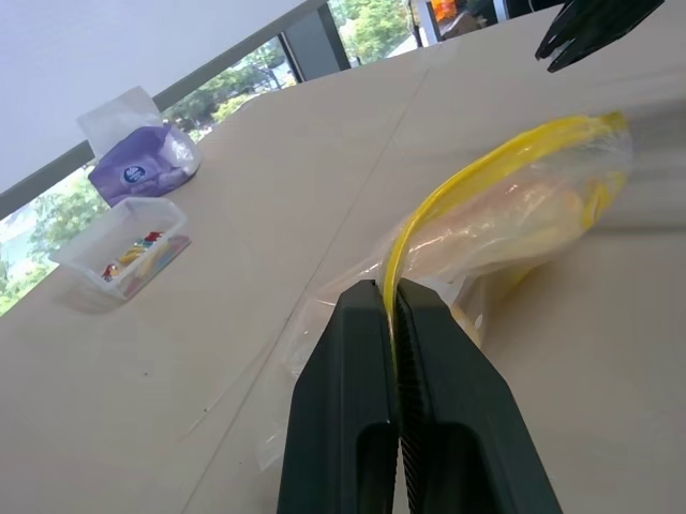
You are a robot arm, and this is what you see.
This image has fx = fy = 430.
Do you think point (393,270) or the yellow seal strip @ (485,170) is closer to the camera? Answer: Point (393,270)
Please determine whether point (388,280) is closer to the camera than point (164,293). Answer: Yes
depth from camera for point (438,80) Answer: 48.5 centimeters
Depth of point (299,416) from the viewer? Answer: 6.4 centimeters
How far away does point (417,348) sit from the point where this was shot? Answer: 7.1 centimeters
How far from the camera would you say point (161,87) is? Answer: 74.9 centimeters
